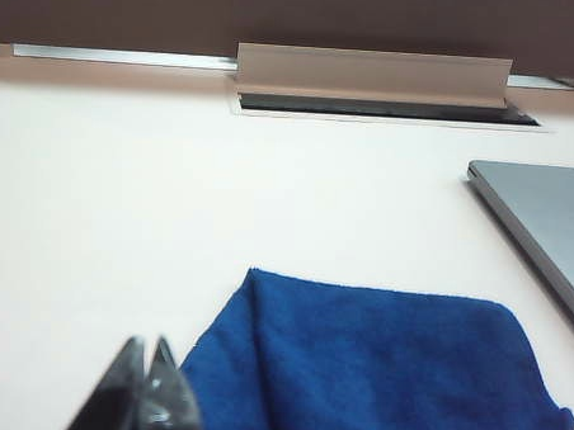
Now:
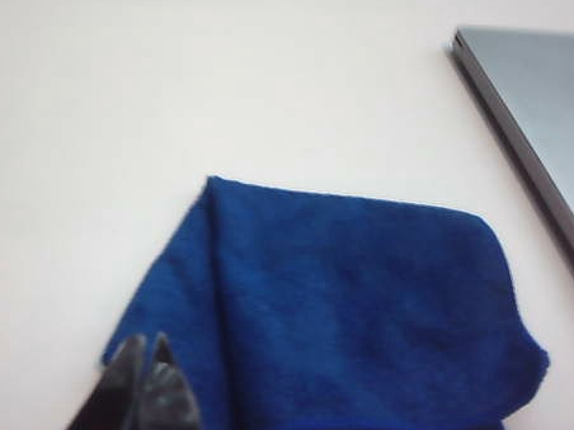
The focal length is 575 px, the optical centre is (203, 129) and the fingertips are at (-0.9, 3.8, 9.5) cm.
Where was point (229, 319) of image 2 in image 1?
[271, 381]
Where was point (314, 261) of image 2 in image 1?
[349, 342]
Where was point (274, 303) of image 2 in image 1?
[313, 370]
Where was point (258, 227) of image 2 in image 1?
[296, 309]
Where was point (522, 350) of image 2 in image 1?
[551, 420]
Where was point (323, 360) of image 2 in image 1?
[360, 421]
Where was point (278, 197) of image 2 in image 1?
[314, 287]
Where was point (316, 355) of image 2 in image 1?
[354, 416]
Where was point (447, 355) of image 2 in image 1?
[479, 424]
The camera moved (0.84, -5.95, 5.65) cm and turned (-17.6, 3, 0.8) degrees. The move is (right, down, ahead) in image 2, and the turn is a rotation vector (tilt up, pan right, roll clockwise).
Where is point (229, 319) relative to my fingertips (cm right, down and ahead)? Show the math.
In image 1: (271, 381)
Lens distortion: small
Corrected for the turn = (271, 381) rotated by (17.6, -3, -0.8) degrees = (238, 189)
Shift in y = 189 - 319 = -130 px
Pixels from centre = 189 - 129 = 60 px
Depth = (focal length * move down - pixels from centre * move ahead) / shift = (575 * (-5.95) - 60 * 5.65) / (-130) = (-3421.25 - 339) / (-130) = -3760.25 / (-130) = 28.9 cm
Right of the camera = (x - centre x) * depth / focal length = (229 - 203) * 28.9 / 575 = 1.3 cm
Down from the camera = (y - centre y) * depth / focal length = (319 - 129) * 28.9 / 575 = 9.5 cm
Offset = (right, down, depth) - fingertips = (1.3, 9.5, 28.9) - (-0.9, 3.8, 9.5) = (2.2, 5.7, 19.4) cm
Between the fingers? no
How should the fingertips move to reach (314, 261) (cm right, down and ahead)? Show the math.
In image 1: (349, 342)
Lens distortion: small
Corrected for the turn = (349, 342) rotated by (17.6, -3, -0.8) degrees = (311, 153)
Shift in y = 153 - 261 = -108 px
Pixels from centre = 153 - 129 = 24 px
Depth = (focal length * move down - pixels from centre * move ahead) / shift = (575 * (-5.95) - 24 * 5.65) / (-108) = (-3421.25 - 135.6) / (-108) = -3556.85 / (-108) = 32.9 cm
Right of the camera = (x - centre x) * depth / focal length = (314 - 203) * 32.9 / 575 = 6.4 cm
Down from the camera = (y - centre y) * depth / focal length = (261 - 129) * 32.9 / 575 = 7.6 cm
Offset = (right, down, depth) - fingertips = (6.4, 7.6, 32.9) - (-0.9, 3.8, 9.5) = (7.3, 3.8, 23.4) cm
Between the fingers? no
